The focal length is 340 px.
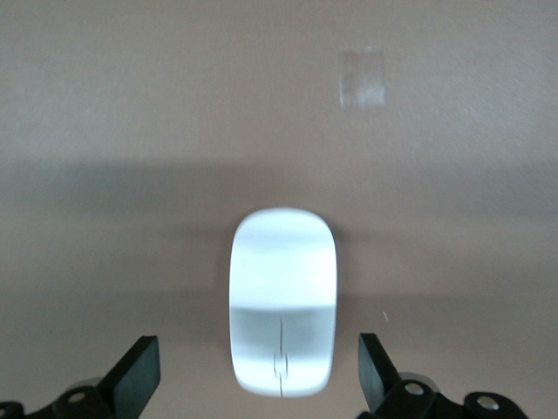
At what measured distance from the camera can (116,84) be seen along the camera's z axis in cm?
17.9

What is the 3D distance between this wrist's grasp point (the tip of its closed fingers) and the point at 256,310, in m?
0.030

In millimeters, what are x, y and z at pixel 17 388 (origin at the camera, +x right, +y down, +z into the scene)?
(-169, 112, 215)

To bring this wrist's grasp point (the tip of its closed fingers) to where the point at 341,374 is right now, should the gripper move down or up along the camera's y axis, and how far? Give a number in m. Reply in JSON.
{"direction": "down", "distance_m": 0.037}

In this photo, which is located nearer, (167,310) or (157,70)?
(157,70)

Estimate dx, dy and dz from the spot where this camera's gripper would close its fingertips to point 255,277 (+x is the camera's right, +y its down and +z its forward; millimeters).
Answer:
(-4, -26, 26)

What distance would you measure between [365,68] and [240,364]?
7.12 inches

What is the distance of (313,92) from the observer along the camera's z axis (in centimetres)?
17.7

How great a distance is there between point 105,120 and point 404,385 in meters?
0.187

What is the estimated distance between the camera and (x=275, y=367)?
7.93 inches

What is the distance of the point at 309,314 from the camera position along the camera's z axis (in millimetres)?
192

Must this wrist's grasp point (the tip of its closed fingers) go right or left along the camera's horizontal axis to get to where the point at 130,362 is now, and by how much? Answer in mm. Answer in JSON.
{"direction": "left", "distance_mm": 46}

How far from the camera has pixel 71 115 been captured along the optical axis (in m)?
0.182

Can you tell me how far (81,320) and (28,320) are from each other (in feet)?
0.110

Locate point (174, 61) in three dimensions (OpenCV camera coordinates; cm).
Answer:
(-5.6, -7.9, 17.6)

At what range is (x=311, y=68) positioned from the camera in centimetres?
17.4

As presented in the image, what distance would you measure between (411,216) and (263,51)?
4.64 inches

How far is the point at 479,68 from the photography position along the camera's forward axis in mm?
171

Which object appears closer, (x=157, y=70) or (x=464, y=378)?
(x=157, y=70)

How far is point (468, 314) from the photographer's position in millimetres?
196

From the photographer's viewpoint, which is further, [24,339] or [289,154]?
[24,339]

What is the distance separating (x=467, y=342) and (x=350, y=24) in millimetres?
191

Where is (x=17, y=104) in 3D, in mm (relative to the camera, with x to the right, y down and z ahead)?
(-143, -59, 182)

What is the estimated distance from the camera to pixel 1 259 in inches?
7.84
